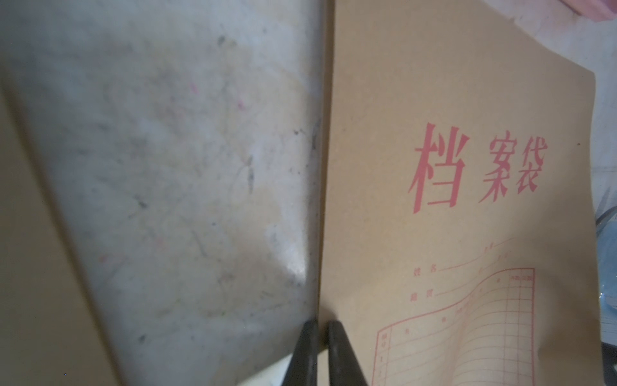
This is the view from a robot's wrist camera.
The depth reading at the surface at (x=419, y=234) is 107 mm.
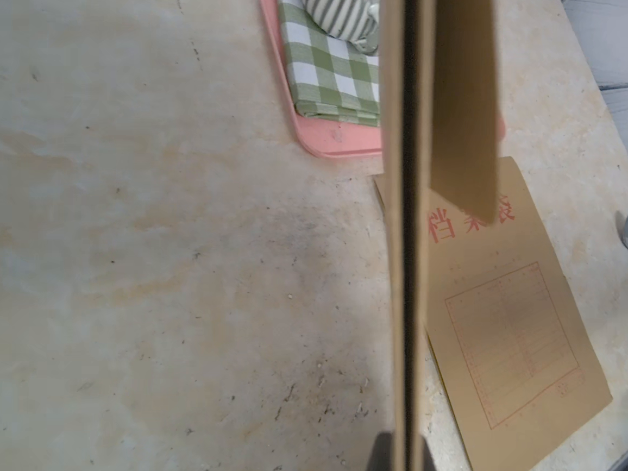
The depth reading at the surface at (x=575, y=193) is 500 mm.
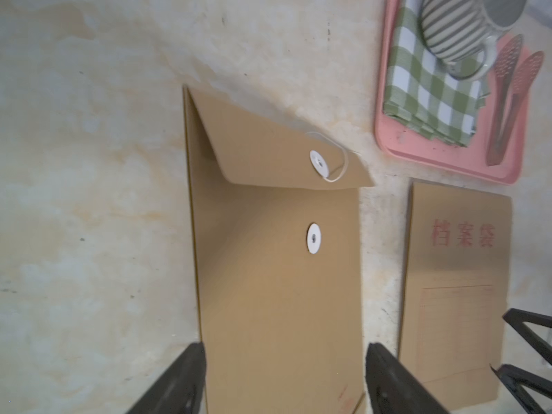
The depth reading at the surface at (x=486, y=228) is 377 mm.
